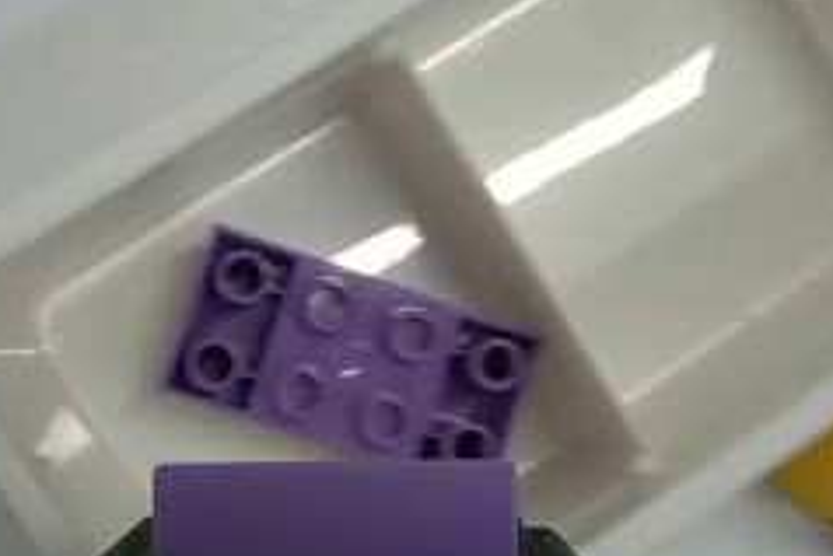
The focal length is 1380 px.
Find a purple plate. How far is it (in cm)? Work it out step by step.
Pixel: (355, 347)
Opposite edges: (190, 309), (516, 417)
Apparent span = √((516 - 190)² + (417 - 309)²) = 343 px
Actual span ≈ 6.1 cm
Distance from the camera = focal length · actual span / apparent span = 1380 · 6.1 / 343 = 24.5 cm
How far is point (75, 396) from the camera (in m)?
0.254
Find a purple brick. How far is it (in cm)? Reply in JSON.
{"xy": [337, 547], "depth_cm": 12.2}
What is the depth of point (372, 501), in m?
0.121
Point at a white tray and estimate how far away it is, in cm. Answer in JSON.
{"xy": [656, 99], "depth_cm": 27.4}
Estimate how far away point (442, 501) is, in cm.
12.1
